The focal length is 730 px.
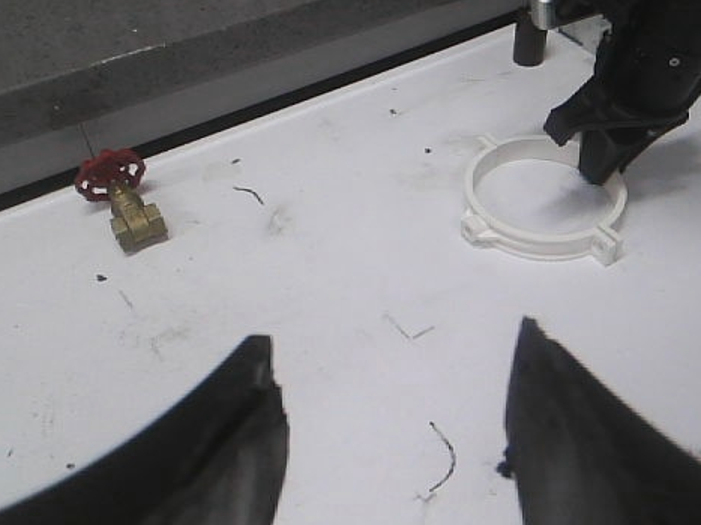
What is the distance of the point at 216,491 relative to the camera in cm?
8.7

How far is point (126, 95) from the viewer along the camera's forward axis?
575 millimetres

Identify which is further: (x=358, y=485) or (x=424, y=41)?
(x=424, y=41)

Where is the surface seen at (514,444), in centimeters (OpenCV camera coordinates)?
(2.5, 2.8, 11.5)

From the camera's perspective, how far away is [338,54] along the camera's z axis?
0.66 meters

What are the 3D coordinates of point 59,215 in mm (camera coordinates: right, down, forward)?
(-219, -36, 574)

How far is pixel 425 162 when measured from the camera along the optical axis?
0.59 m

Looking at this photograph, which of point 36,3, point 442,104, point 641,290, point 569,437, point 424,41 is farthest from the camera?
point 424,41

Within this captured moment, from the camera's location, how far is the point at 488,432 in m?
0.42

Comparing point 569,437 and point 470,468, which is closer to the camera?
point 569,437

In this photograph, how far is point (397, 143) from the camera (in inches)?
24.21

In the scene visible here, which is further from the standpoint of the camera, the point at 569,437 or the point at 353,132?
the point at 353,132

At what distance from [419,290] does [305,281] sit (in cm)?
7.9

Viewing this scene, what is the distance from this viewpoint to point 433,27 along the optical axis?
2.268ft

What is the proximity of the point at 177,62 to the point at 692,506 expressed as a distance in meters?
0.56

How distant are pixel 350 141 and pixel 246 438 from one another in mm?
536

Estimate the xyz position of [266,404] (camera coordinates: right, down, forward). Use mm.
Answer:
(-12, 20, 107)

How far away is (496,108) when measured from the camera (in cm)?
64.1

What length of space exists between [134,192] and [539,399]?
1.610 feet

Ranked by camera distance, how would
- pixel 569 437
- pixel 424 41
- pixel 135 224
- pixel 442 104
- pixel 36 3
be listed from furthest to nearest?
pixel 424 41 → pixel 442 104 → pixel 36 3 → pixel 135 224 → pixel 569 437

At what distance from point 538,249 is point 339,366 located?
16.3cm

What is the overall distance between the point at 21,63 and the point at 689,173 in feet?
1.68

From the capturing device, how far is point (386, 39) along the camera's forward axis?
0.67 meters
